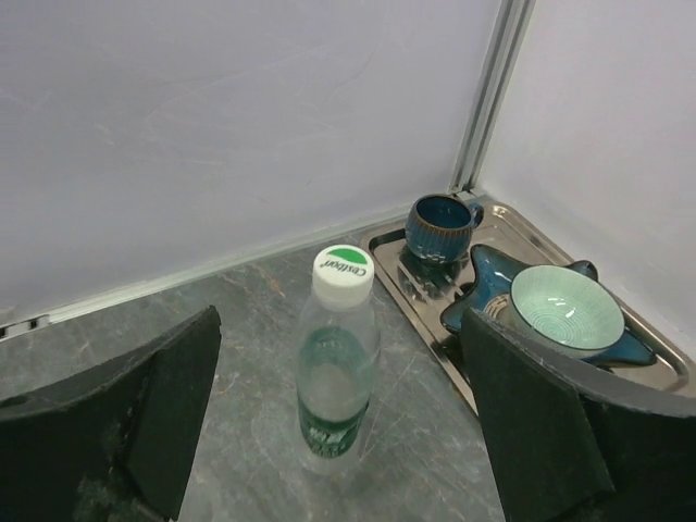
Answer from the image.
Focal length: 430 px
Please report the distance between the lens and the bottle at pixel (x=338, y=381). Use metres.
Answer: approx. 0.25 m
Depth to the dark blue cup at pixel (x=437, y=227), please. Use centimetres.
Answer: approx. 51 cm
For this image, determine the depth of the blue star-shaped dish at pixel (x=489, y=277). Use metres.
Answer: approx. 0.49 m
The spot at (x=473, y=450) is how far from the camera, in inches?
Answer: approx. 15 in
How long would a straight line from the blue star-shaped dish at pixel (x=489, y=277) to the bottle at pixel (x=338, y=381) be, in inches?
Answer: approx. 12 in
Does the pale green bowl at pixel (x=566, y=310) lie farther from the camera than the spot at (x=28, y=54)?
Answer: yes
